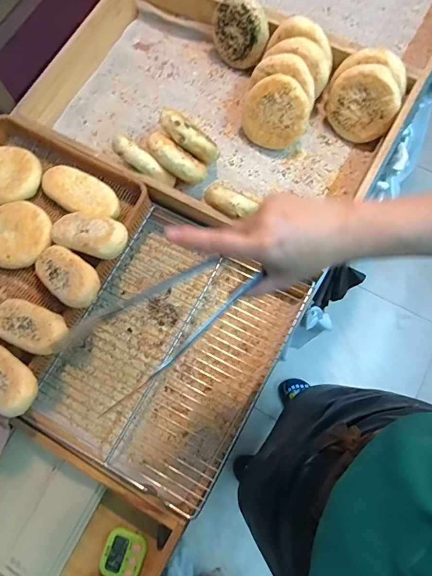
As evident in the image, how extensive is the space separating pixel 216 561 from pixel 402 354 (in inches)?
38.68

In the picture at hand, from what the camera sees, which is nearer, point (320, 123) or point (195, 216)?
point (195, 216)

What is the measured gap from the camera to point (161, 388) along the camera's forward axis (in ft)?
1.980

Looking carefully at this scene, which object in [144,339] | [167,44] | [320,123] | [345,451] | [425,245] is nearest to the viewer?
[425,245]

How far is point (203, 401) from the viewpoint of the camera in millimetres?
597

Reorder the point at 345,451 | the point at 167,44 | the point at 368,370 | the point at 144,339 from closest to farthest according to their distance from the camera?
the point at 345,451 < the point at 144,339 < the point at 167,44 < the point at 368,370

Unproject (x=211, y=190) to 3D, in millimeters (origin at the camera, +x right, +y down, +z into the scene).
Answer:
(-7, -151, 616)

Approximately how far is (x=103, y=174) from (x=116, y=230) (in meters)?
0.159

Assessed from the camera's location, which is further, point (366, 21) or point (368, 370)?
point (368, 370)

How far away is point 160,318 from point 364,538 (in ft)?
1.444

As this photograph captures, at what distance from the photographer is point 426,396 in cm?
137.5

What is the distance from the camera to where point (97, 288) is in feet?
1.747

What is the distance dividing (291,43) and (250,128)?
0.147 meters

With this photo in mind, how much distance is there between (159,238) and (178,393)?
0.273m

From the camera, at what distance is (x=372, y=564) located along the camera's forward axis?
0.811 feet

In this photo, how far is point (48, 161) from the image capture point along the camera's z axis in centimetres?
68.9

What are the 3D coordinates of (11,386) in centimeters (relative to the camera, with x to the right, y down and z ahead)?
(-26.5, 12.8, 48.3)

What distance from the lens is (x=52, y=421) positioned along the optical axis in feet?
1.848

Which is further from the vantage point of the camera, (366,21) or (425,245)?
(366,21)

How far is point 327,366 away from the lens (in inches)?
53.31

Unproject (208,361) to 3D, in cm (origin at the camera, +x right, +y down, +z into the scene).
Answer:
(-1.3, 12.0, 61.1)

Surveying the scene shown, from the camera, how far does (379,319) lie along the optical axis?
1.454 meters

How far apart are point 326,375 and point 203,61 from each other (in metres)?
1.031
